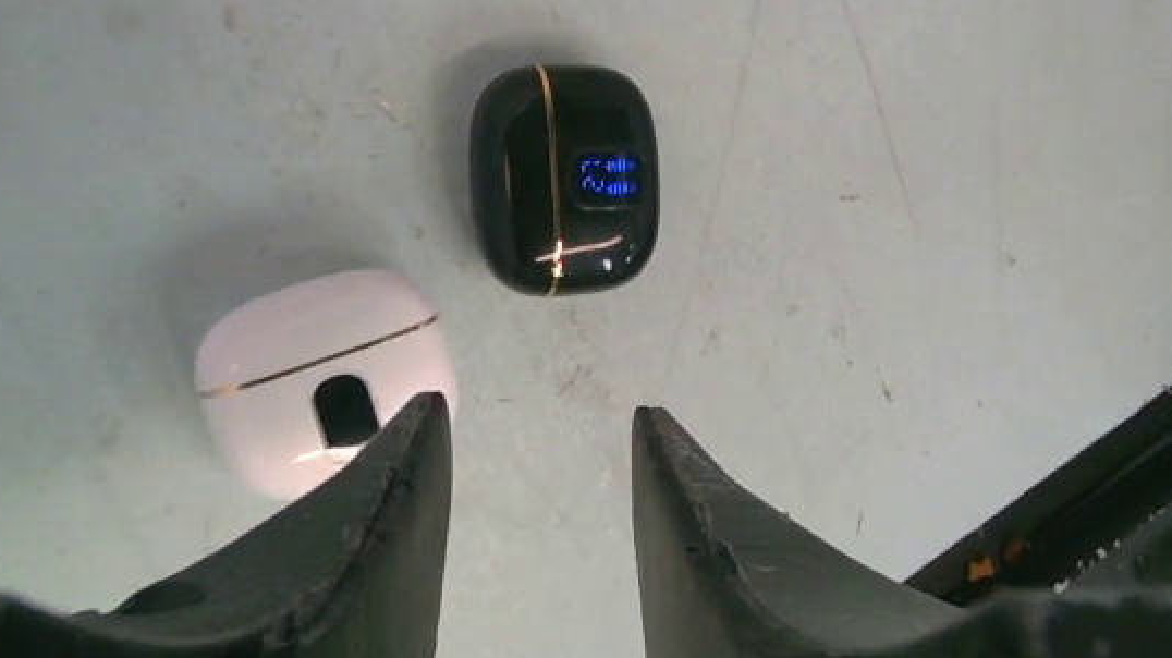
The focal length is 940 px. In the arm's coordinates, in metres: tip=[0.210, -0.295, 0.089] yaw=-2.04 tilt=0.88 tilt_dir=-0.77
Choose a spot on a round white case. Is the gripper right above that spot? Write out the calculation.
Round white case: at (323, 380)
Where the gripper would land: (441, 380)
Offset right in the image ≈ -0.026 m
Offset up in the image ≈ 0.002 m
Image right, in the arm's axes = (cos(yaw), sin(yaw)) = (cos(-2.04), sin(-2.04)) = (-0.452, -0.892)
Image up, in the arm's axes = (-sin(yaw), cos(yaw)) = (0.892, -0.452)
Move = offset right × image right + offset up × image up = -0.026 × (-0.452, -0.892) + 0.002 × (0.892, -0.452) = (0.014, 0.022) m
Target = tip + move = (0.210, -0.295) + (0.014, 0.022) = (0.224, -0.273) m
Distance to move = √(0.014² + 0.022²) = 0.026 m
Lined up (within 0.02 m)? 0.026 ≥ 0.02, so no
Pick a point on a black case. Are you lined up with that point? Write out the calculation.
Black case: at (560, 179)
Where the gripper would land: (441, 380)
Offset right in the image ≈ 0.027 m
Offset up in the image ≈ 0.045 m
Image right, in the arm's axes = (cos(yaw), sin(yaw)) = (cos(-2.04), sin(-2.04)) = (-0.452, -0.892)
Image up, in the arm's axes = (-sin(yaw), cos(yaw)) = (0.892, -0.452)
Move = offset right × image right + offset up × image up = 0.027 × (-0.452, -0.892) + 0.045 × (0.892, -0.452) = (0.028, -0.044) m
Target = tip + move = (0.210, -0.295) + (0.028, -0.044) = (0.238, -0.339) m
Distance to move = √(0.028² + (-0.044)²) = 0.052 m
Lined up (within 0.02 m)? 0.052 ≥ 0.02, so no
